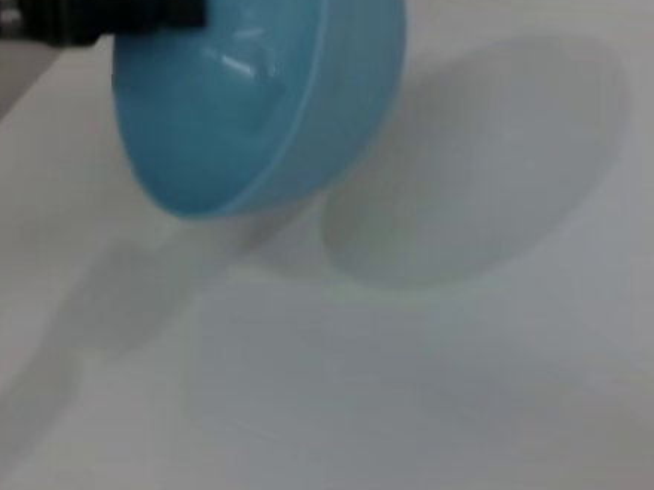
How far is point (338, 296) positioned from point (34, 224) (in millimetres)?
289

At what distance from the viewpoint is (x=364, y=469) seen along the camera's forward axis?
36.7 centimetres

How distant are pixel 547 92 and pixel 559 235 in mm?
93

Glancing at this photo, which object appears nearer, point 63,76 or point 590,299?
point 590,299

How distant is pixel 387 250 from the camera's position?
0.44m

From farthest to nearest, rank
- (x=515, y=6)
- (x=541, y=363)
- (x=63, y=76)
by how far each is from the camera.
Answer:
(x=63, y=76) > (x=515, y=6) > (x=541, y=363)

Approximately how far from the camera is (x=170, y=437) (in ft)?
1.43

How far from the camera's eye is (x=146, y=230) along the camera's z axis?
55.6 centimetres

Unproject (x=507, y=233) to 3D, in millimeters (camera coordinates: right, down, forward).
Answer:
(83, -5, 412)

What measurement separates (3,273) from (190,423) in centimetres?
24.3

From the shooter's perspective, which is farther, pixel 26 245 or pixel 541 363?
pixel 26 245

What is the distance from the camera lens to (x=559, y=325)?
37.0 cm

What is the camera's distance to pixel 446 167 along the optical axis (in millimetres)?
457

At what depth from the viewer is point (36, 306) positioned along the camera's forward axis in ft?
1.86

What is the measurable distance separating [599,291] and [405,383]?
89 millimetres

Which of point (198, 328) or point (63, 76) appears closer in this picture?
point (198, 328)

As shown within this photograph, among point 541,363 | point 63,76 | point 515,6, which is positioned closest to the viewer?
point 541,363

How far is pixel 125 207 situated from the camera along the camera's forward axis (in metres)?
0.59

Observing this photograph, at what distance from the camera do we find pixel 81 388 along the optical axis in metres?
0.49

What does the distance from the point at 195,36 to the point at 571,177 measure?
192mm

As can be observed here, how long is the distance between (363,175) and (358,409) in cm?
14.6

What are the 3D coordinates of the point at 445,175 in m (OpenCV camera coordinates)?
(0.060, -0.035, 0.454)

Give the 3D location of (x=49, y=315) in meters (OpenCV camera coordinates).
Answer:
(-0.169, 0.043, 0.553)
